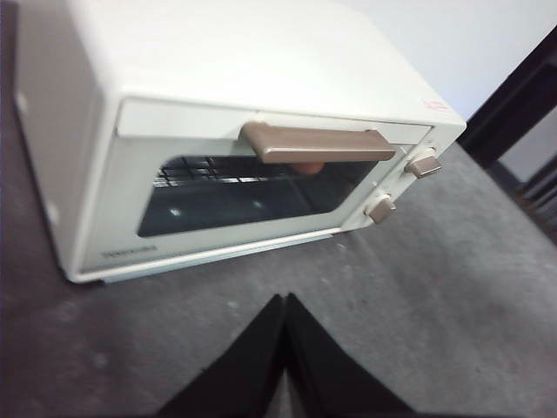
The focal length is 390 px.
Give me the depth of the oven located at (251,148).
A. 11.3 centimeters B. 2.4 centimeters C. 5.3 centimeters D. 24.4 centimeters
D
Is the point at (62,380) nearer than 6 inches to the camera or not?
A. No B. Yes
A
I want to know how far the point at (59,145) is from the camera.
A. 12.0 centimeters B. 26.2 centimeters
B
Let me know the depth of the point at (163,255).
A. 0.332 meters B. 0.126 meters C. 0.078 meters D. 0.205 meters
A
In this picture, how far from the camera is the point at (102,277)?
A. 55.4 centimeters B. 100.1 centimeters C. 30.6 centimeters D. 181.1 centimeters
C
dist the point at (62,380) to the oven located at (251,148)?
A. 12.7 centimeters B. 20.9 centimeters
B
